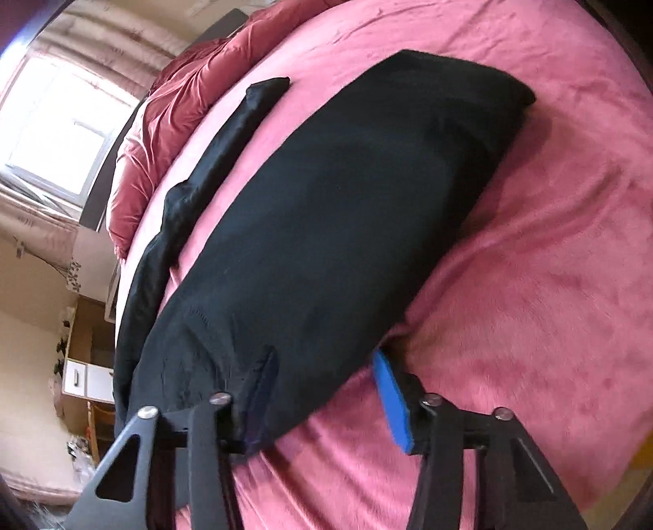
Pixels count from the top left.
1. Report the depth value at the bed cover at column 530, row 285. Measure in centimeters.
The camera is 8.1 centimeters from the bed cover at column 530, row 285.
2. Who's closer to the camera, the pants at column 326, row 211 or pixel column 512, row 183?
It looks like pixel column 512, row 183 is nearer.
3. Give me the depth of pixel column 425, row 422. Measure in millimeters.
Pixel column 425, row 422 sits about 69 millimeters away.
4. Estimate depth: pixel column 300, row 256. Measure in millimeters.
Roughly 140 millimeters from the viewpoint.
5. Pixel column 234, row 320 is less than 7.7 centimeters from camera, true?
No
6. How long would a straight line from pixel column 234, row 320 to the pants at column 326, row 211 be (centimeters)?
Around 9.4 centimeters.
